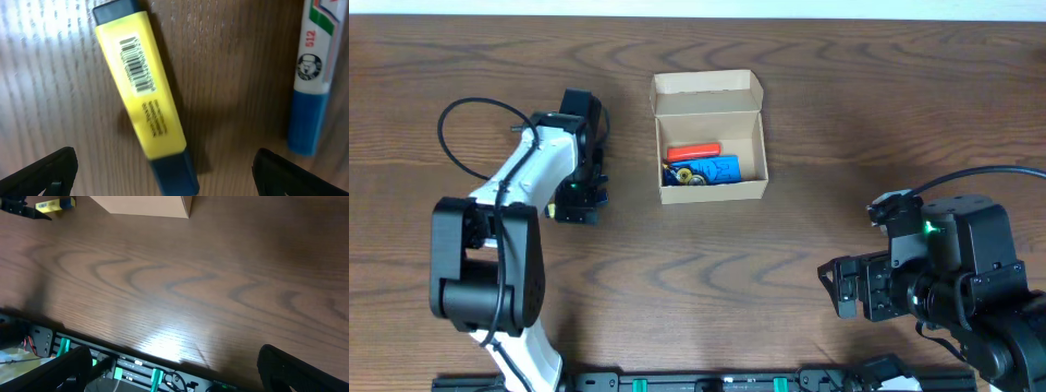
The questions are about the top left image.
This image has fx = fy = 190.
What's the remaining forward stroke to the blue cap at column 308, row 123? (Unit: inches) 0.5 inches
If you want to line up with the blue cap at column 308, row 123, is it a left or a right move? right
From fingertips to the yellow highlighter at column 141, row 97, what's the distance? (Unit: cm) 3.2 centimeters
